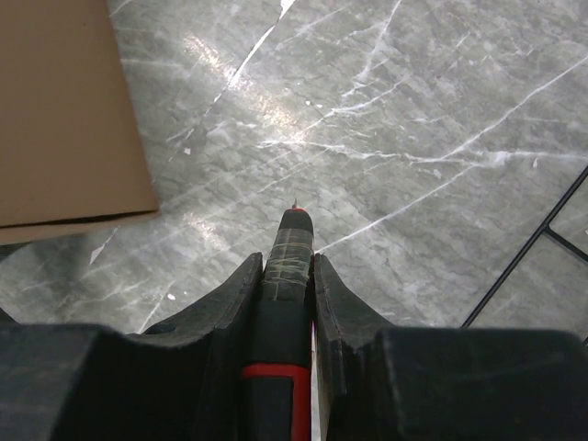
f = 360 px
Checking: how far is point (383, 229) from my camera right now (centimetres)? 33 cm.
Range to point (115, 37) (centimetres)? 34 cm.
Give the depth of point (452, 136) relative to the camera. Use centimetres. 32 cm.
Camera-to-point (482, 44) range (centimetres)? 31 cm.
Need depth of point (471, 258) from the camera. Use centimetres. 32 cm.
